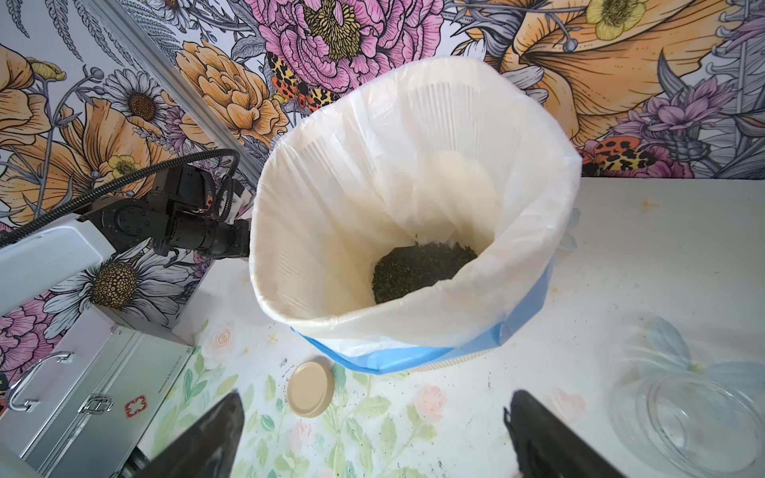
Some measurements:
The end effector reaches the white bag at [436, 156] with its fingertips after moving 7.6 cm right, 3.4 cm up and 29.7 cm forward.
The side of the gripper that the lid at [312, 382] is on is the left.
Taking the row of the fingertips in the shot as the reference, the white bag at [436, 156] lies above it.
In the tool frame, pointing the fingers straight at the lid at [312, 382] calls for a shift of 11.0 cm left and 30.2 cm down.
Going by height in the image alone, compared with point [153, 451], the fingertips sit higher.
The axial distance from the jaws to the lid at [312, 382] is 24.9 cm.
